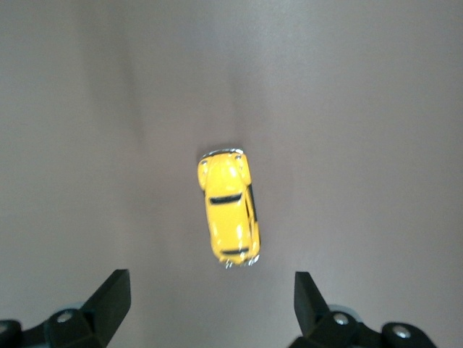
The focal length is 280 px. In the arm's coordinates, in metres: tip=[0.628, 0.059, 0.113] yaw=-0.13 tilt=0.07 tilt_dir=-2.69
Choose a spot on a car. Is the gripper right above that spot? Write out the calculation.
Car: at (229, 206)
Where the gripper would land: (225, 229)
Gap right in the picture ≈ 0.003 m
Gap up in the picture ≈ 0.021 m
Picture right, in the arm's axes = (cos(yaw), sin(yaw)) = (cos(-0.13), sin(-0.13)) = (0.992, -0.130)
Picture up, in the arm's axes = (-sin(yaw), cos(yaw)) = (0.130, 0.992)
Move = gap right × picture right + gap up × picture up = 0.003 × (0.992, -0.130) + 0.021 × (0.130, 0.992) = (0.006, 0.020) m
Goal = tip + move = (0.628, 0.059) + (0.006, 0.020) = (0.634, 0.079) m
Distance to move = √(0.006² + 0.020²) = 0.021 m
Lined up (within 0.02 m)? 0.021 ≥ 0.02, so no
